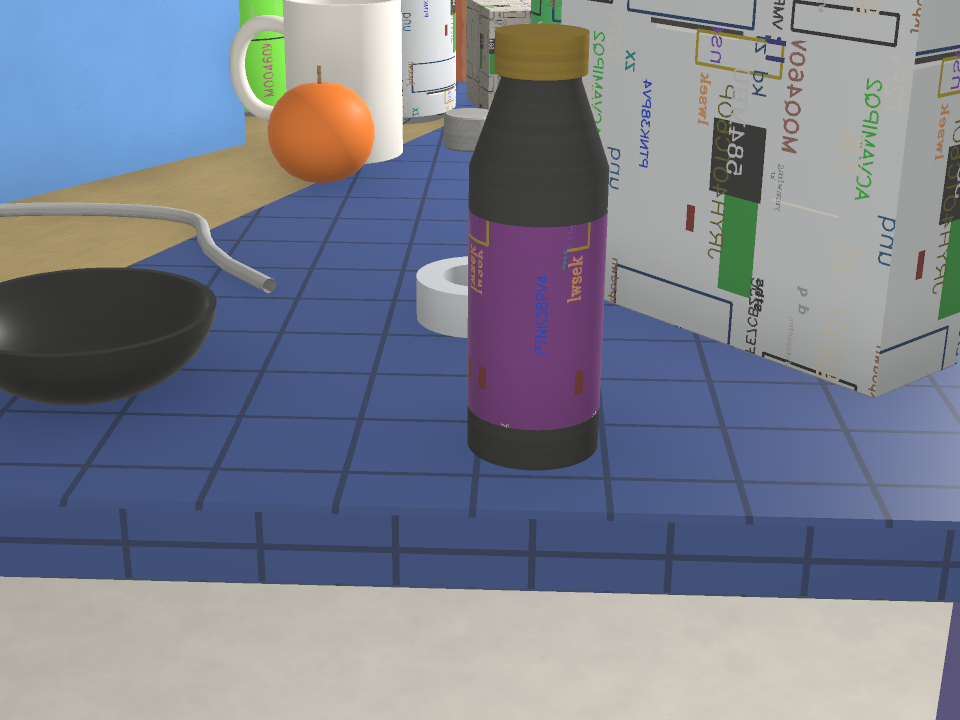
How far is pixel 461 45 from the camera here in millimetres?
4312

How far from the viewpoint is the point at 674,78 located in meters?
0.579

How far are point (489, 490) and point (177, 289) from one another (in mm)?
179

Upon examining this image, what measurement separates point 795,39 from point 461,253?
22.9cm

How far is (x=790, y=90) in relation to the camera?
1.758 feet

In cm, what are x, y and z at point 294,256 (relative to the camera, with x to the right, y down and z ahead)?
(-9.2, -5.1, 70.1)

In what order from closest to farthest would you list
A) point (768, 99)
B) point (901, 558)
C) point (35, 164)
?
point (901, 558) → point (768, 99) → point (35, 164)

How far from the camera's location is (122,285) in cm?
58.1

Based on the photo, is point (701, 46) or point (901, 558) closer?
point (901, 558)

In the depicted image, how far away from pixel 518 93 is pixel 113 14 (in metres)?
0.449

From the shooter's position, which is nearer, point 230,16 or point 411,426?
point 411,426

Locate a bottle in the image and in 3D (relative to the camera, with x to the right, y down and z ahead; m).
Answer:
[537,256], at (0.018, -0.033, 0.452)

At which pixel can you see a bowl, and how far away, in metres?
(95, 325), 0.577 metres

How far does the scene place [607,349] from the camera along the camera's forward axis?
586 mm

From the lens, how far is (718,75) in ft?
1.840

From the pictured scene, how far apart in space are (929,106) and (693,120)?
10.2 centimetres

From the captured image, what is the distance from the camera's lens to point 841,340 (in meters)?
0.545

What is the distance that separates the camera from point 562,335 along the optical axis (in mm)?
463

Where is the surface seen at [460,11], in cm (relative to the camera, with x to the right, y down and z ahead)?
(-5.9, -105.1, 427.7)
